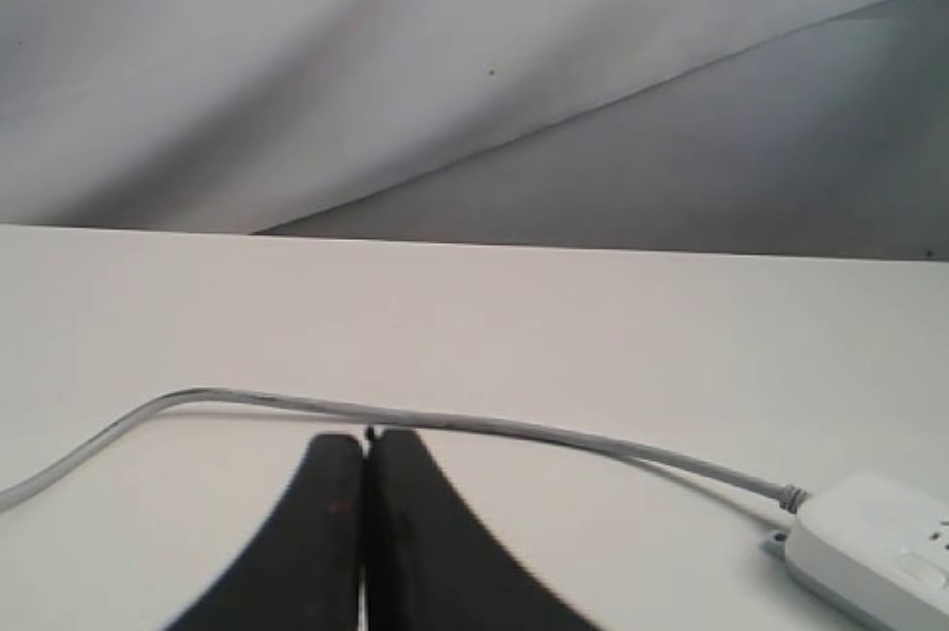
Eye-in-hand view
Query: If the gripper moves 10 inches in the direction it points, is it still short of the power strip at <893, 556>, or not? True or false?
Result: False
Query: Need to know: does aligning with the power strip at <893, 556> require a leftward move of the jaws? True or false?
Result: False
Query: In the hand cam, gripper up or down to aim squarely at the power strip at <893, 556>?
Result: I'd say down.
